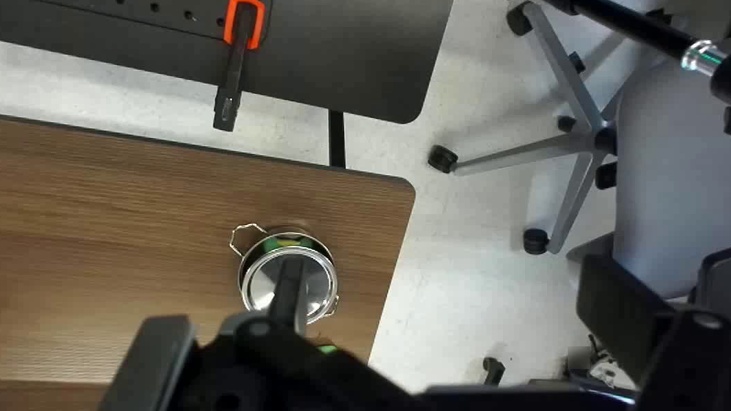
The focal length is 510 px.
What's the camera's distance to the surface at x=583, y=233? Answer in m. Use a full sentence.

Measured from the camera, the surface at x=583, y=233 is 1.39 m away.

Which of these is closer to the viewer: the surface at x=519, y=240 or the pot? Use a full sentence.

The surface at x=519, y=240 and the pot differ in depth, and the closer of them is the pot.

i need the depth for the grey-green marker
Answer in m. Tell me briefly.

I can't spot any grey-green marker.

